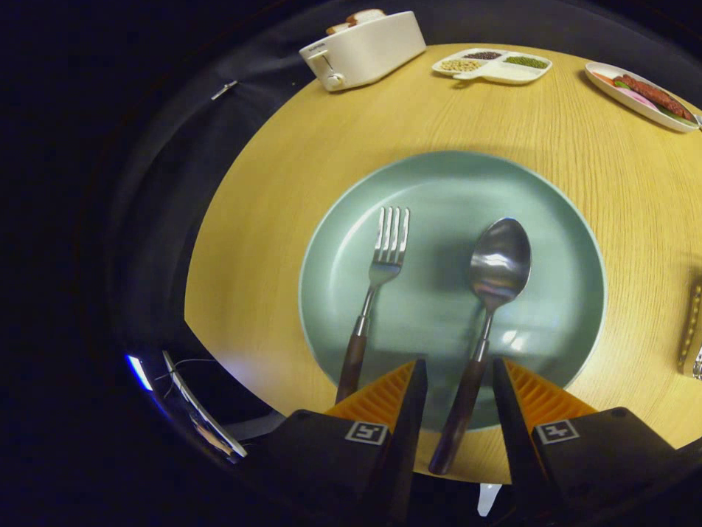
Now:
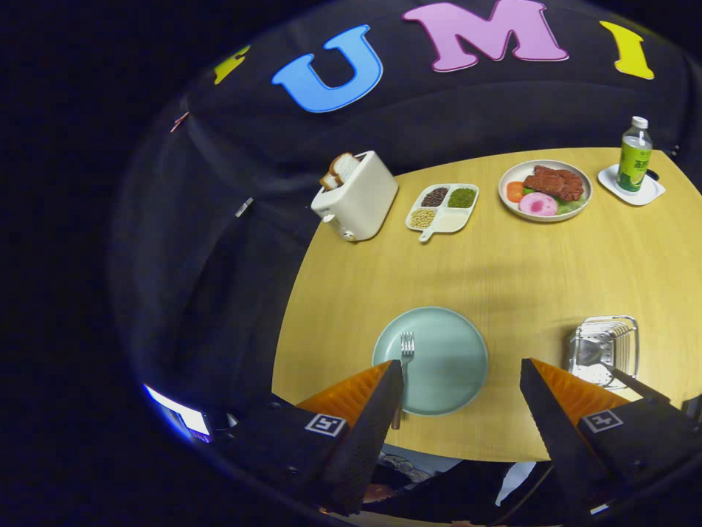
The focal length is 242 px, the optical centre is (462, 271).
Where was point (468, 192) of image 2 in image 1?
[535, 61]
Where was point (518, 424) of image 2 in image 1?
hidden
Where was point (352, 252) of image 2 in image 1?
[333, 101]
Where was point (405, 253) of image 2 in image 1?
[421, 95]
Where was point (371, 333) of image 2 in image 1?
[316, 213]
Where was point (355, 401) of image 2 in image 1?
on the gripper
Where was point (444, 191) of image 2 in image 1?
[497, 54]
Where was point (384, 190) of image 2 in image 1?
[411, 40]
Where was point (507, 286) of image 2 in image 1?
[614, 170]
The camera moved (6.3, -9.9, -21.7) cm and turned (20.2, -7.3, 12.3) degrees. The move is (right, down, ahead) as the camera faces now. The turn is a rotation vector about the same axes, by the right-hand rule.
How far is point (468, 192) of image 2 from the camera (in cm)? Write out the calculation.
Match in image 1: (535, 61)
Lens distortion: too large to triangulate
Estimated depth: about 55.0 cm
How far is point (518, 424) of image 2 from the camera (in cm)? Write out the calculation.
Match in image 1: hidden, so can't triangulate
Estimated depth: about 27.0 cm
